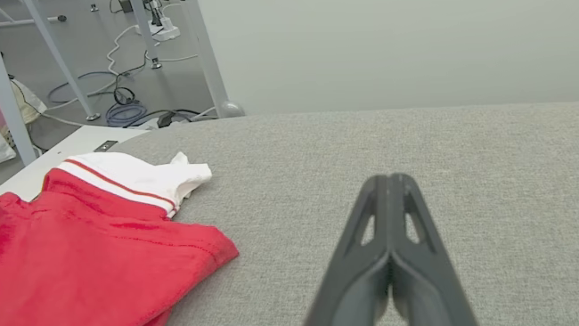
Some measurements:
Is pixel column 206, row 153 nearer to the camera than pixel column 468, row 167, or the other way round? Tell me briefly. Going with pixel column 468, row 167.
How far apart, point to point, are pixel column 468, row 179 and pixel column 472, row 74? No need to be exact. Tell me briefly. approx 0.37 m
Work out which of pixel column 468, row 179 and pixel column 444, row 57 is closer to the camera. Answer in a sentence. Pixel column 468, row 179 is the nearer one.
